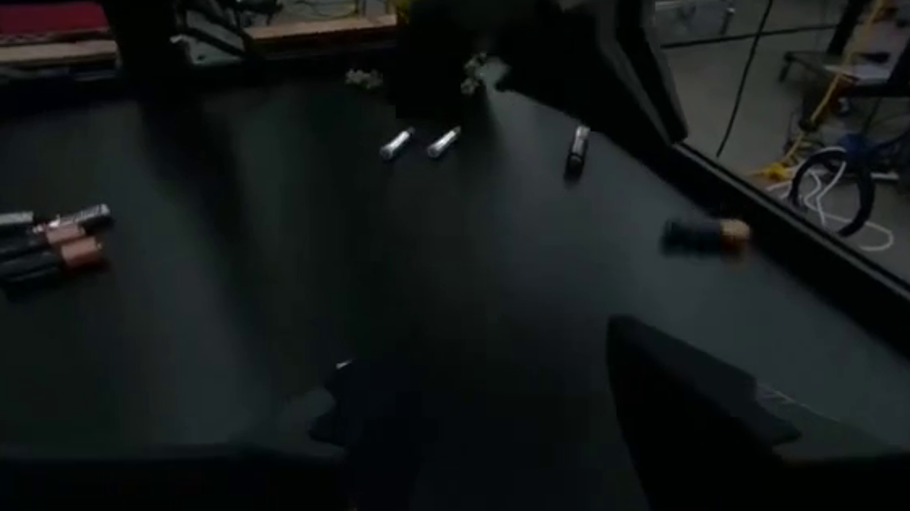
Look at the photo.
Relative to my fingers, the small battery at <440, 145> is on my left.
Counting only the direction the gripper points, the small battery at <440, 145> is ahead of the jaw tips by 33 centimeters.
